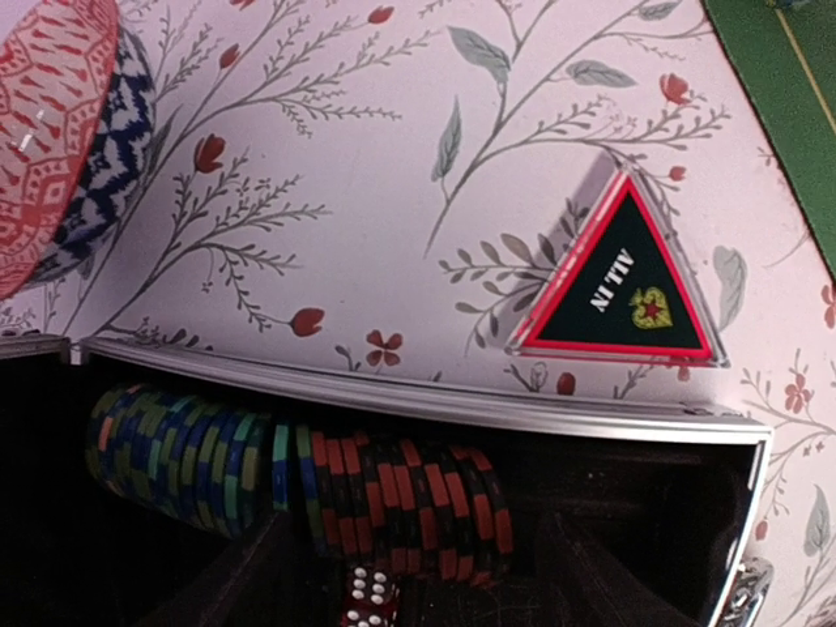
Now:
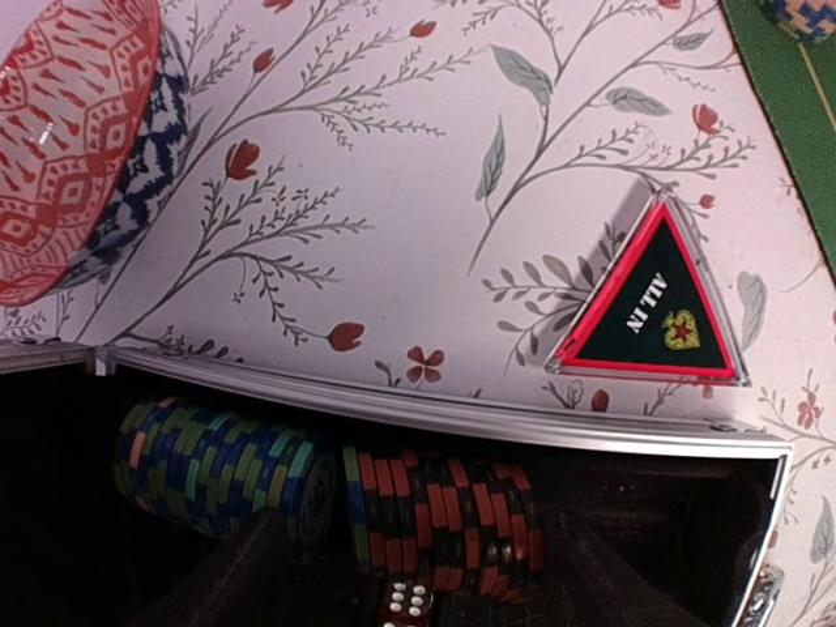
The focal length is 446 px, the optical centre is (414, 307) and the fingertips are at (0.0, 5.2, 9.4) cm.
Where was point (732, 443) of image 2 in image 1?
[706, 427]
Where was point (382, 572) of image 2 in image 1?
[339, 554]
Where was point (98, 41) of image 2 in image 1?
[73, 46]
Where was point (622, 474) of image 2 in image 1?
[590, 460]
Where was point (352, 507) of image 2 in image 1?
[305, 485]
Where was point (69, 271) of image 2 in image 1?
[41, 265]
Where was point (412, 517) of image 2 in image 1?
[363, 495]
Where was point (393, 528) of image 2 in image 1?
[345, 506]
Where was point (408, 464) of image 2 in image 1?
[359, 443]
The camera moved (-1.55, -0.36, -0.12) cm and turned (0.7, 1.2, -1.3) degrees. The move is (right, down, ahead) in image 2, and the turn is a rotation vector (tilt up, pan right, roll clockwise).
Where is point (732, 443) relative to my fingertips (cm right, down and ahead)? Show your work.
In image 1: (706, 427)
Lens distortion: too large to triangulate
Depth by eye ≈ 9.1 cm
Right of the camera ≈ 8.1 cm
Down from the camera ≈ 3.5 cm
From the fingertips = (right, down, depth) - fingertips = (8.1, 3.5, 9.1) - (0.0, 5.2, 9.4) = (8.1, -1.7, -0.3) cm
Would the fingertips close on that exact spot? no
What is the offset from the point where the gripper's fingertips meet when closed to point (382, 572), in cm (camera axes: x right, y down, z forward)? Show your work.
In image 1: (339, 554)
Lens distortion: too large to triangulate
Depth by eye ≈ 9.2 cm
Right of the camera ≈ -0.8 cm
Down from the camera ≈ 6.2 cm
From the fingertips = (right, down, depth) - fingertips = (-0.8, 6.2, 9.2) - (0.0, 5.2, 9.4) = (-0.8, 1.0, -0.2) cm
Would the fingertips close on that exact spot? yes
